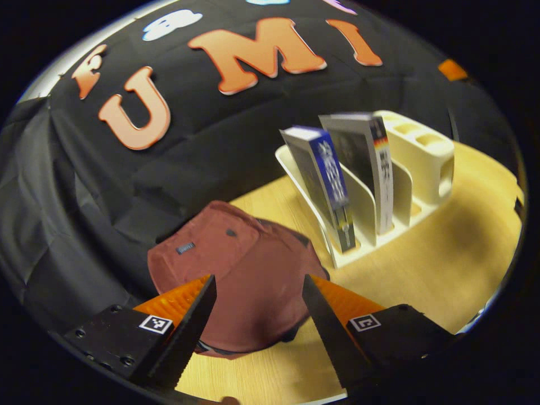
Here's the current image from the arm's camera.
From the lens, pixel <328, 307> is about 9.4 centimetres away.
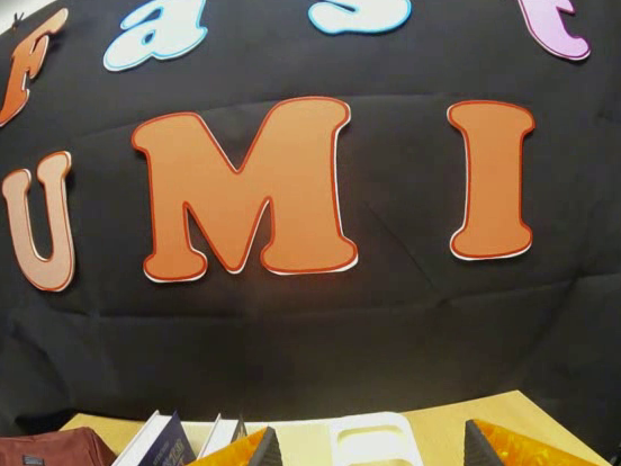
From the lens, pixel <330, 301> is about 57.1 centimetres away.
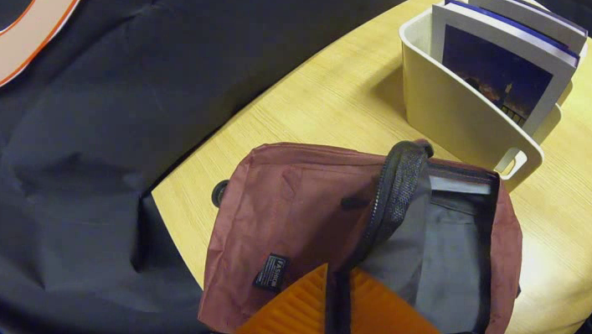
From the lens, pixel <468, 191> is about 30.5 centimetres away.
